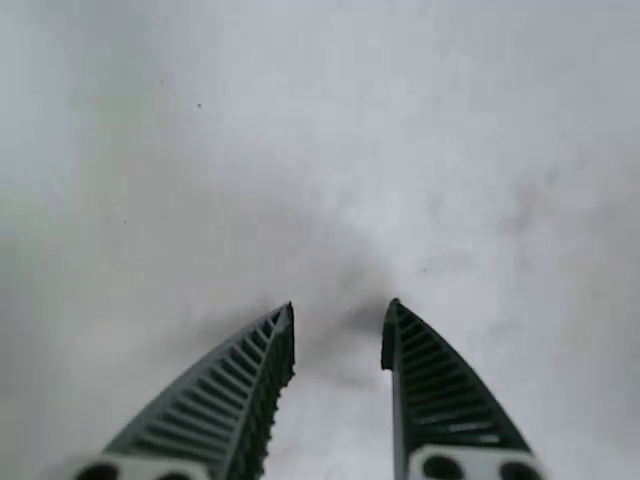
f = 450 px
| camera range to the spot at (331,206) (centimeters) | 13.0 |
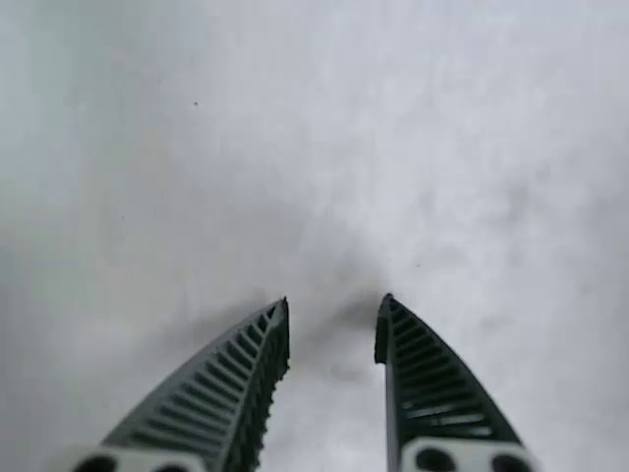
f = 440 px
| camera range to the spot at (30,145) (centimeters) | 13.4 |
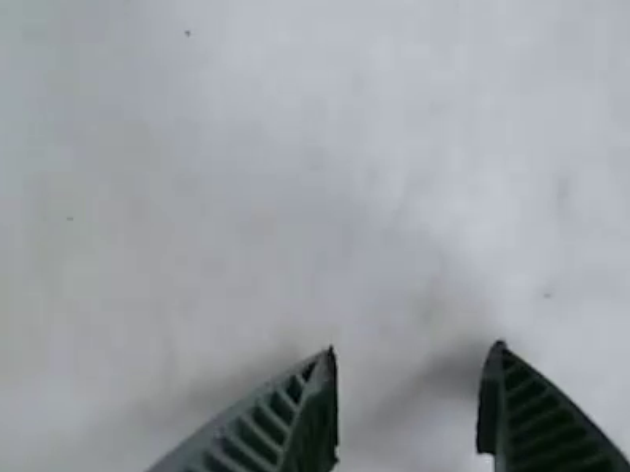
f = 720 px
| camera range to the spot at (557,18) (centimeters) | 12.2 |
